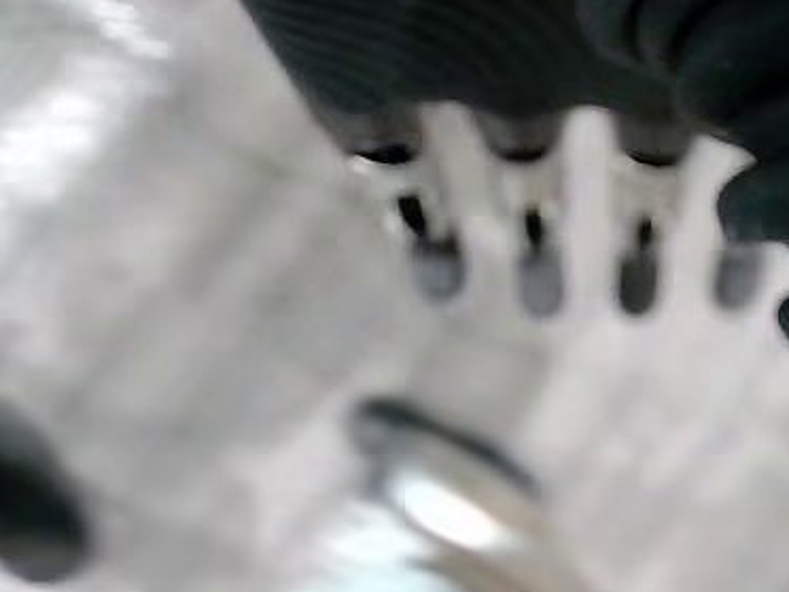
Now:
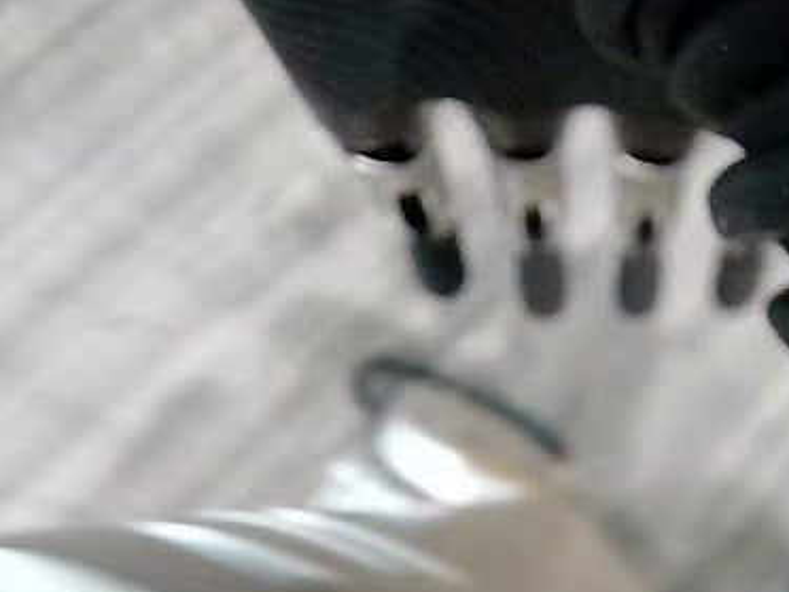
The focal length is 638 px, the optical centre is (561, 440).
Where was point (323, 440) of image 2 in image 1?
[583, 541]
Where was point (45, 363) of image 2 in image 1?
[372, 519]
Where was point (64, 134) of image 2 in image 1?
[356, 336]
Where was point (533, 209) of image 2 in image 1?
on the gripper
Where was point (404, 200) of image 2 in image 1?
on the gripper
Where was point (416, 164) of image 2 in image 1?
on the gripper
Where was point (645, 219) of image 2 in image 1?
on the gripper
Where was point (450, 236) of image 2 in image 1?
on the gripper
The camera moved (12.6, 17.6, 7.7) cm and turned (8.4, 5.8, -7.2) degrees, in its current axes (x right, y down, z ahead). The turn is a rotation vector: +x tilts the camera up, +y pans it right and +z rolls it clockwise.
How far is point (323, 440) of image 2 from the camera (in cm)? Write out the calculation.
Same point in image 1: (583, 541)
Lens distortion: small
Corrected for the turn = (583, 541) rotated by (-8.4, -5.8, 7.2) degrees = (499, 638)
Parallax in y = 638 - 440 = 198 px
Pixels from centre = 638 - 440 = 198 px
Depth = (focal length × move down - pixels from centre × move ahead) / parallax = (638 × 17.6 - 198 × 7.7) / 198 = (11228.8 - 1524.6) / 198 = 9704.2 / 198 = 49.0 cm
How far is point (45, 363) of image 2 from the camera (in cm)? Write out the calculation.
Same point in image 1: (372, 519)
Lens distortion: small
Corrected for the turn = (372, 519) rotated by (-8.4, -5.8, 7.2) degrees = (278, 591)
Parallax in x = 278 - 45 = 233 px
Pixels from centre = 278 - 561 = -283 px
Depth = (focal length × move right - pixels from centre × move ahead) / parallax = (638 × 12.6 - (-283) × 7.7) / 233 = (8038.8 - (-2179.1)) / 233 = 10217.9 / 233 = 43.9 cm
